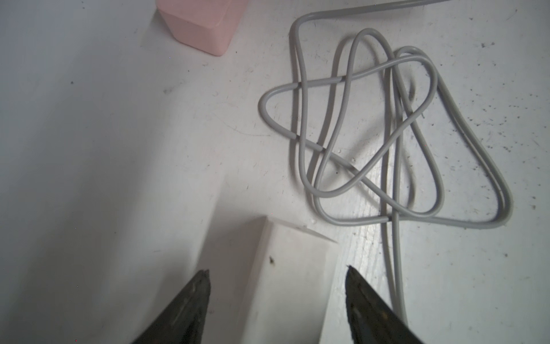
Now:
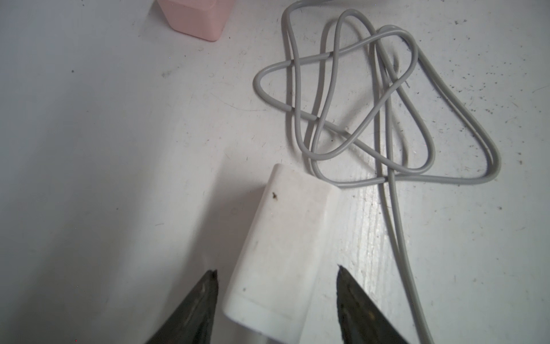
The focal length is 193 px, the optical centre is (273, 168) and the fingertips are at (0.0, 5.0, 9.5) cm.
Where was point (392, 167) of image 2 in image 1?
[397, 209]
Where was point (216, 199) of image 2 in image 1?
[214, 229]
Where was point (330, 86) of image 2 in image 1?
[340, 114]
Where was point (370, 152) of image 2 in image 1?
[375, 191]
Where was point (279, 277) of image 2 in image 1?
out of view
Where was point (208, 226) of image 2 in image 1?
[205, 256]
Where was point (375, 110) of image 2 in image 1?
[385, 149]
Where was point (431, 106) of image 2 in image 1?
[445, 140]
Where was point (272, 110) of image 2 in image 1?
[276, 136]
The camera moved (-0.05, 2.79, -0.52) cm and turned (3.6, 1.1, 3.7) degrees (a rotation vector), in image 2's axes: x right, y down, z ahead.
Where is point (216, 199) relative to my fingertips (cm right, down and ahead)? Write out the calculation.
Match in image 1: (214, 229)
Lens distortion: small
With the camera's turn undone = (214, 229) rotated by (-3.6, -1.1, -3.7) degrees = (213, 247)
Shift in y = 247 − 199 = 48 px
Pixels from centre = 247 − 168 = 79 px
Depth = (focal length × move down − pixels from centre × move ahead) / shift = (193 × 2.79 − 79 × (-0.52)) / 48 = (538.47 − (-41.08)) / 48 = 579.55 / 48 = 12.1 cm
Right of the camera = (x − centre x) × depth / focal length = (216 − 273) × 12.1 / 193 = -3.6 cm
Down from the camera = (y − centre y) × depth / focal length = (199 − 168) × 12.1 / 193 = 1.9 cm
From the fingertips = (right, down, depth) − fingertips = (-3.6, 1.9, 12.1) − (0.0, 5.0, 9.5) = (-3.6, -3.1, 2.6) cm
Between the fingers? no
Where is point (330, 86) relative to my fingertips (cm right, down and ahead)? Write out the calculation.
Match in image 1: (340, 114)
Lens distortion: small
With the camera's turn undone = (340, 114) rotated by (-3.6, -1.1, -3.7) degrees = (332, 123)
Shift in y = 123 − 86 = 37 px
Pixels from centre = 123 − 168 = -45 px
Depth = (focal length × move down − pixels from centre × move ahead) / shift = (193 × 2.79 − (-45) × (-0.52)) / 37 = (538.47 − 23.4) / 37 = 515.07 / 37 = 13.9 cm
Right of the camera ≈ 4.1 cm
Down from the camera ≈ -5.5 cm
From the fingertips = (right, down, depth) − fingertips = (4.1, -5.5, 13.9) − (0.0, 5.0, 9.5) = (4.1, -10.5, 4.4) cm
Between the fingers? no
